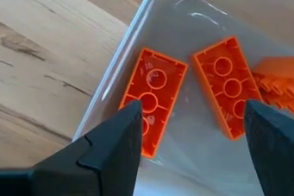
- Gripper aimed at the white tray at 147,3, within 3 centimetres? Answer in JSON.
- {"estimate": false}
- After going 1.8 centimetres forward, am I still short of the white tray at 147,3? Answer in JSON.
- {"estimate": true}
